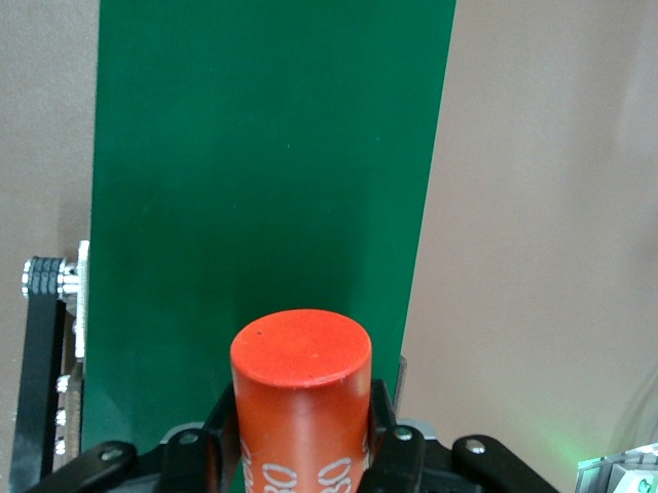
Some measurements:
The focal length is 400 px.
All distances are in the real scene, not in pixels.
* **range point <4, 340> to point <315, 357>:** 0.182 metres
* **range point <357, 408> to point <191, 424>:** 0.088 metres
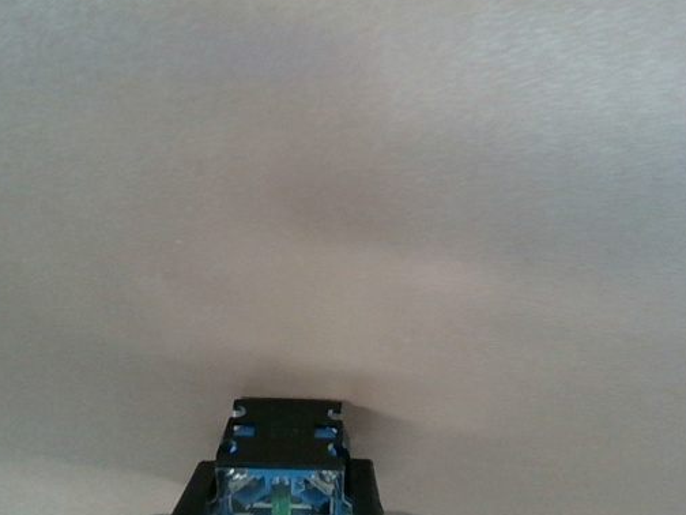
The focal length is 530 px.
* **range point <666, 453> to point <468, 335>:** 0.076 metres
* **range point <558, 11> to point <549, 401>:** 0.102 metres
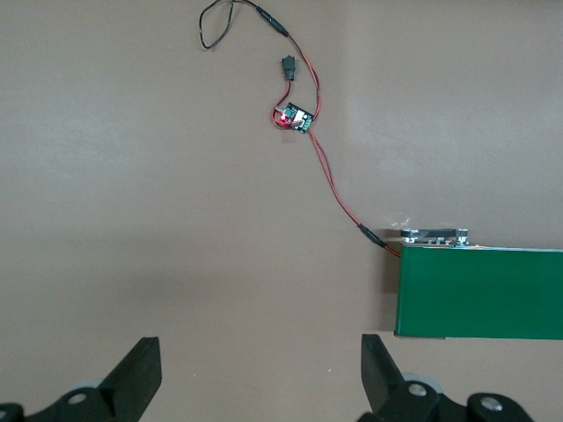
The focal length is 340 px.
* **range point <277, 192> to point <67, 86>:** 0.399 metres
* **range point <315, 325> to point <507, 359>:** 0.367 metres
